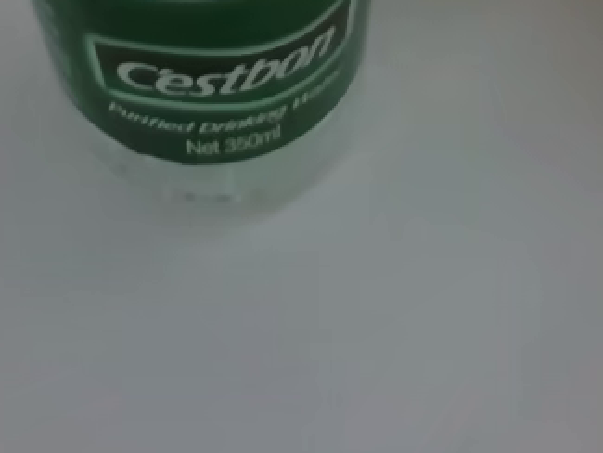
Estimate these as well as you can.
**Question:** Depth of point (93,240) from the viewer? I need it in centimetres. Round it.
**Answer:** 22

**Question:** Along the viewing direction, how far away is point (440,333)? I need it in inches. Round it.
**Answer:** 8

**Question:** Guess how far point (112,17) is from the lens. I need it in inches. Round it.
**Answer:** 6

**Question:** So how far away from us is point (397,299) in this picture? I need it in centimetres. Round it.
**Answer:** 22

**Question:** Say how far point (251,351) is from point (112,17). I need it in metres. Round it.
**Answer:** 0.08

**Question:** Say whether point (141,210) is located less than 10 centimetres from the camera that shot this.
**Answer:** no

